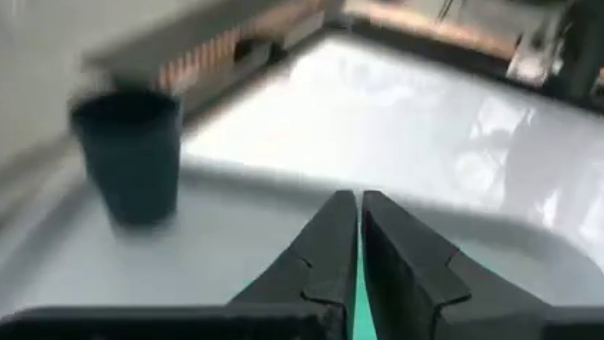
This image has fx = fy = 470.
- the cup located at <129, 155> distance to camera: 33.1 cm
